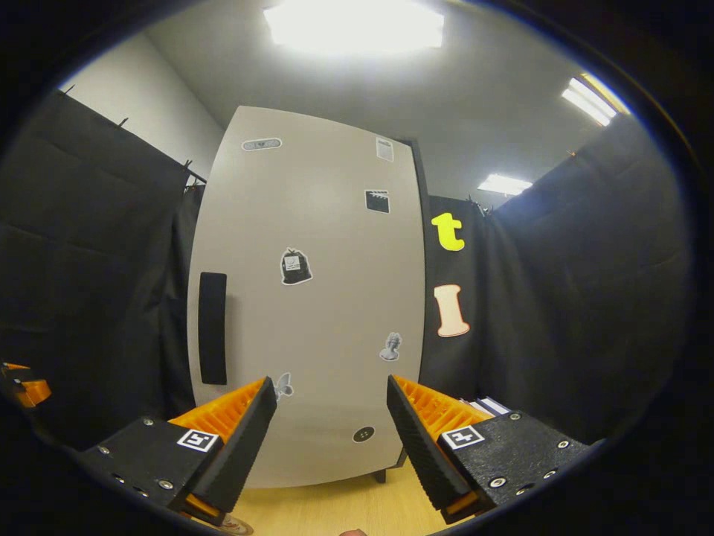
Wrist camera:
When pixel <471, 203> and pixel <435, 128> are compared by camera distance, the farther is pixel <435, 128>.
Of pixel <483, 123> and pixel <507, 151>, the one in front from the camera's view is pixel <483, 123>.
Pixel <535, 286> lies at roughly 2.7 feet from the camera.
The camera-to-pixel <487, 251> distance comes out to 3.7 feet.
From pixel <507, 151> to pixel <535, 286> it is 7.3 feet.
